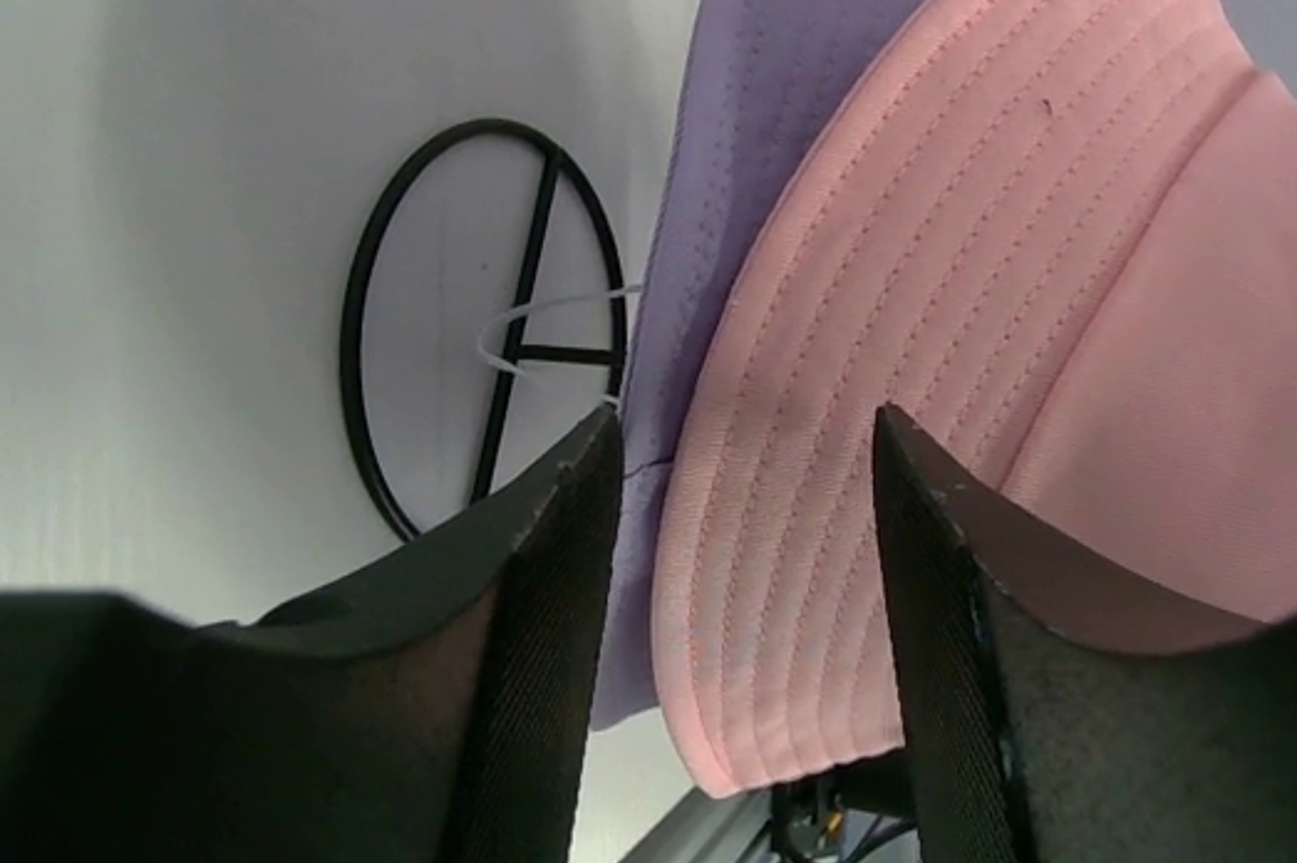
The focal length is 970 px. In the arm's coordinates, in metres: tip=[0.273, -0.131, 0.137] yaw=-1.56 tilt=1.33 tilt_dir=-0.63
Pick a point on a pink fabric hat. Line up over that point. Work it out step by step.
Pink fabric hat: at (1179, 306)
Where the gripper would land: (699, 426)
Error right in the picture ≈ 0.052 m
Error up in the picture ≈ 0.018 m
Picture right, in the arm's axes = (cos(yaw), sin(yaw)) = (cos(-1.56), sin(-1.56)) = (0.011, -1.000)
Picture up, in the arm's axes = (-sin(yaw), cos(yaw)) = (1.000, 0.011)
Move = error right * picture right + error up * picture up = 0.052 * (0.011, -1.000) + 0.018 * (1.000, 0.011) = (0.019, -0.052) m
Target = tip + move = (0.273, -0.131) + (0.019, -0.052) = (0.292, -0.183) m
Length of the move = sqrt(0.019^2 + (-0.052)^2) = 0.055 m
Lined up before moving (within 0.02 m)? 0.055 >= 0.02, so no
